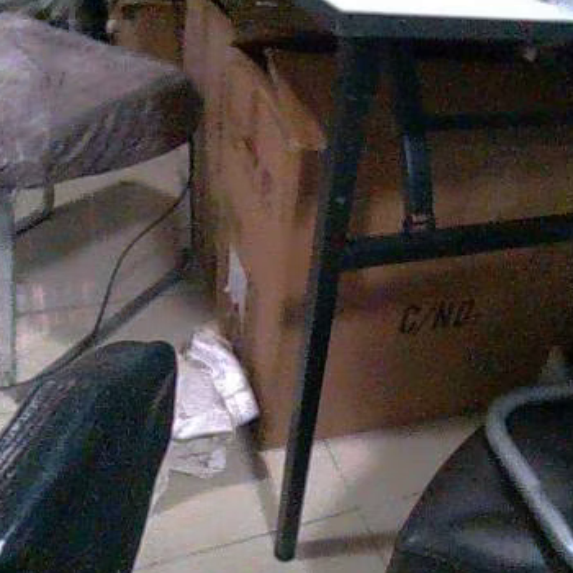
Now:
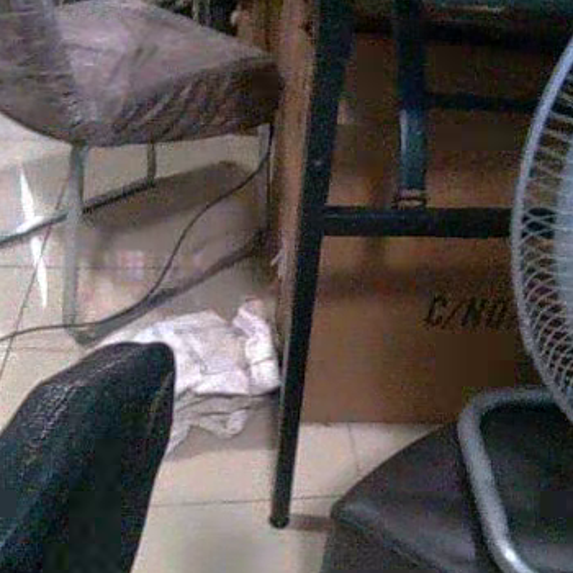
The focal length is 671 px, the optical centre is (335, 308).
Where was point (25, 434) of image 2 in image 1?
on the gripper
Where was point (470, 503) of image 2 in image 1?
[523, 510]
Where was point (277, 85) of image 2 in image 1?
[196, 102]
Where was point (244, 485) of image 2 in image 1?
[239, 523]
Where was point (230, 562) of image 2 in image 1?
out of view
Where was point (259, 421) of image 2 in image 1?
[240, 455]
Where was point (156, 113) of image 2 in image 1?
[84, 146]
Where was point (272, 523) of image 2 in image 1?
[277, 556]
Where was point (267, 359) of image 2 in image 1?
[241, 390]
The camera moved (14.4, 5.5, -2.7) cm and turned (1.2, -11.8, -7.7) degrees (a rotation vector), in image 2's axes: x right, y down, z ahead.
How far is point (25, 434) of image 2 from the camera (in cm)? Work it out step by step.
Match in image 1: it moves with the camera, so can't triangulate
Estimated depth ≈ 7.0 cm
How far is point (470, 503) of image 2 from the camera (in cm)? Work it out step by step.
Match in image 1: (523, 510)
Lens distortion: small
Without the rotation = (523, 510) rotated by (-1.2, 11.8, 7.7) degrees = (652, 578)
Shift in x = 652 − 470 = 182 px
Pixels from centre = 652 − 335 = 317 px
Depth = (focal length × move right − pixels from centre × move ahead) / shift = (671 × 14.4 − 317 × (-2.7)) / 182 = (9662.4 − (-855.9)) / 182 = 10518.3 / 182 = 57.8 cm
